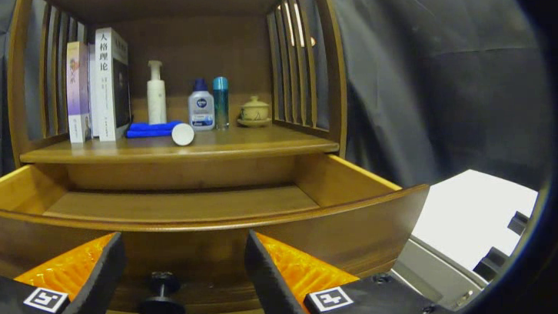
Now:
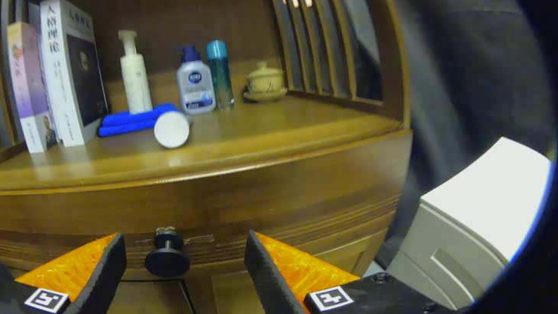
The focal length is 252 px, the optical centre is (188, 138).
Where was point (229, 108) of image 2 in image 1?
[224, 128]
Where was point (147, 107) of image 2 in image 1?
[163, 121]
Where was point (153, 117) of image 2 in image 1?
[167, 128]
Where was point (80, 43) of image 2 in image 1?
[120, 65]
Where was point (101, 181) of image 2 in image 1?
[135, 158]
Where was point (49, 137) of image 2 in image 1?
[87, 133]
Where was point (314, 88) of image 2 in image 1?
[291, 119]
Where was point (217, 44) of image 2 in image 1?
[221, 79]
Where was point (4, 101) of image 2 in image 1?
[55, 100]
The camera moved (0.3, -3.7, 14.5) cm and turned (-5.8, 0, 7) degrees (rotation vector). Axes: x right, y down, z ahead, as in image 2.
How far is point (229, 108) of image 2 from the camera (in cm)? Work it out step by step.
In image 1: (224, 128)
Lens distortion: too large to triangulate
Estimated depth ≈ 45.8 cm
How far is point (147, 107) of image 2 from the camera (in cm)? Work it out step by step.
In image 1: (163, 121)
Lens distortion: too large to triangulate
Estimated depth ≈ 44.7 cm
